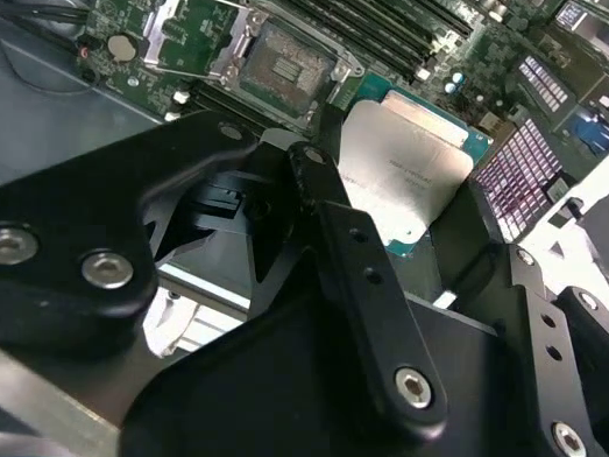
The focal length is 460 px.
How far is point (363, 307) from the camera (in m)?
0.070
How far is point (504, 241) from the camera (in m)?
0.126
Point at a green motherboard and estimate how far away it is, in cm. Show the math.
Position in the image: (259, 12)
Edge pixels: (89, 21), (550, 21)
Apparent size = 550 - 89 = 461 px
True size: about 34.0 cm
Depth = focal length * true size / apparent size = 460 * 34.0 / 461 = 33.9 cm
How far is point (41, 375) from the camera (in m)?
0.053
